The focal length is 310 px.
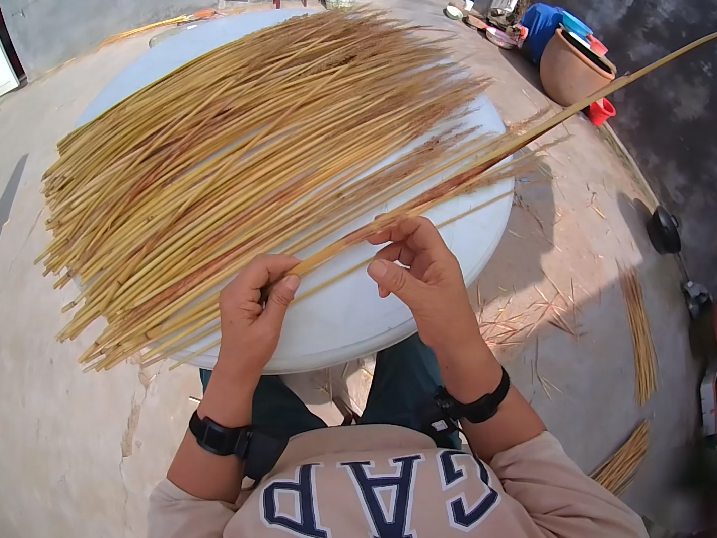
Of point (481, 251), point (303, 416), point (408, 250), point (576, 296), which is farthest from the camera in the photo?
point (576, 296)

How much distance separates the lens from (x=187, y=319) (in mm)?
302

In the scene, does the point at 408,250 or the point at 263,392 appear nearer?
the point at 408,250

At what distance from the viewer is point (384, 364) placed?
57.7cm

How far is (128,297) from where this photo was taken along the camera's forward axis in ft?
0.956

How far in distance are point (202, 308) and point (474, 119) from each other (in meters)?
0.545

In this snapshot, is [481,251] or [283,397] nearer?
[481,251]

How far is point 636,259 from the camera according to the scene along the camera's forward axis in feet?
5.100

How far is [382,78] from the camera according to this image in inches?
19.24

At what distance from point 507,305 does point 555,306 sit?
1.015 feet

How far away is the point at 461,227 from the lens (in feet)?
1.374

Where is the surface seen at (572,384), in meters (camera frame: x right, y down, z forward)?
(0.960, 0.529, 1.077)

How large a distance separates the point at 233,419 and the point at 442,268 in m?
0.239

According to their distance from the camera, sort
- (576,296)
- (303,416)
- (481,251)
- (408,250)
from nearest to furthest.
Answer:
(408,250), (481,251), (303,416), (576,296)

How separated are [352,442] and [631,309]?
1876 mm

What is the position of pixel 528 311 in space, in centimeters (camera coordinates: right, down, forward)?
(73.3, 18.9, 118.5)

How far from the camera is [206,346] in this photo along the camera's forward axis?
0.305 meters

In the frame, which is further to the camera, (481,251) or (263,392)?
(263,392)

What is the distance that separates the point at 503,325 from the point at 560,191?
1074 millimetres

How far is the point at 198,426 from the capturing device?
252mm

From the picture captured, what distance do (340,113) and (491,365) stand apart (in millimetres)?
409

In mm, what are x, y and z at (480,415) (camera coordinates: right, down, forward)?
(129, 155, 284)

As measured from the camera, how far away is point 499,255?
124.0 cm
